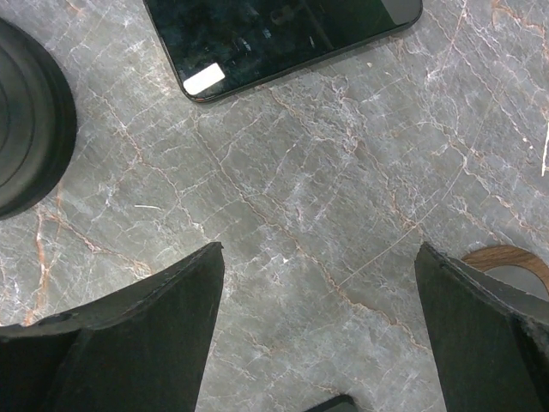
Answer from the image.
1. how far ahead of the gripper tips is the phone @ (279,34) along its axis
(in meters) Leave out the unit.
0.124
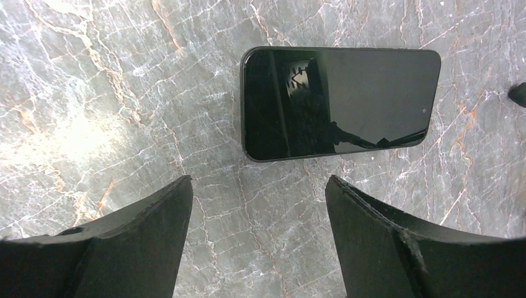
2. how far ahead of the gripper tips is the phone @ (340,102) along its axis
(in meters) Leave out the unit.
0.058
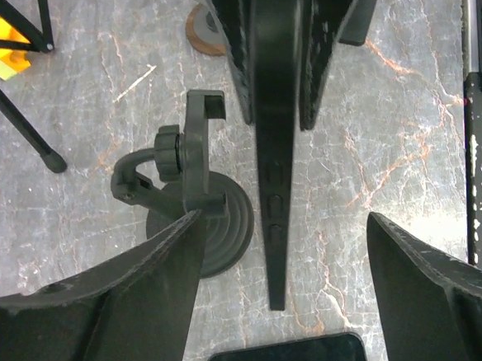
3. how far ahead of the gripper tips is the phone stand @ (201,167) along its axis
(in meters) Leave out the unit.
0.049
